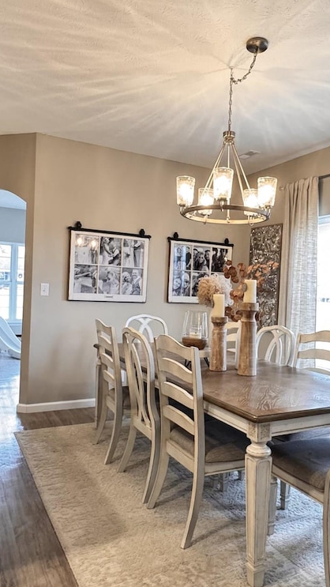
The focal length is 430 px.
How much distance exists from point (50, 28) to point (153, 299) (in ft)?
9.67

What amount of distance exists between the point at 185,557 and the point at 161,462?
0.52 m

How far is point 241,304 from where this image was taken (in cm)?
254

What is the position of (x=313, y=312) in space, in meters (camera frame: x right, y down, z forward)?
(1.46, 0.19, 4.18)

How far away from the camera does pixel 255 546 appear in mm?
1787

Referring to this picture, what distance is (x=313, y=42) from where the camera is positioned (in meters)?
2.44

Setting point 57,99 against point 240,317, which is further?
point 57,99

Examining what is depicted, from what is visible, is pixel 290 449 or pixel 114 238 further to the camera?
pixel 114 238

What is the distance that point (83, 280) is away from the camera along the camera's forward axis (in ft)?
14.9

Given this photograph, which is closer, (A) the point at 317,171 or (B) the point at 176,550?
(B) the point at 176,550

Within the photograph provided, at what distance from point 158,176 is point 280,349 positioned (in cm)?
246

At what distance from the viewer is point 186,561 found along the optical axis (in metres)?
2.00

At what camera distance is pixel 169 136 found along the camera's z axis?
4.18 meters

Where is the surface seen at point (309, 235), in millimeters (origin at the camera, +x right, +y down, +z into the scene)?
(1447, -584, 4258)

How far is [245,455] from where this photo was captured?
2.05m

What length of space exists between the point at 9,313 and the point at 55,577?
774cm

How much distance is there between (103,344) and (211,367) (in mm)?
965

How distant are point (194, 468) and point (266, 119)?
2914mm

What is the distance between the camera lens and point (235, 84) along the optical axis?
305 centimetres

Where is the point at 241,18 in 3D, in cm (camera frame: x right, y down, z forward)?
(40, -144, 227)

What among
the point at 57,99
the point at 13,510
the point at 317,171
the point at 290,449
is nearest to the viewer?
the point at 290,449

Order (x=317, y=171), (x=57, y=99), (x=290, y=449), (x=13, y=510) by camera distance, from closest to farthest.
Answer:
(x=290, y=449) → (x=13, y=510) → (x=57, y=99) → (x=317, y=171)

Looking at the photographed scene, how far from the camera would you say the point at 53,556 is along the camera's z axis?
2.06 metres
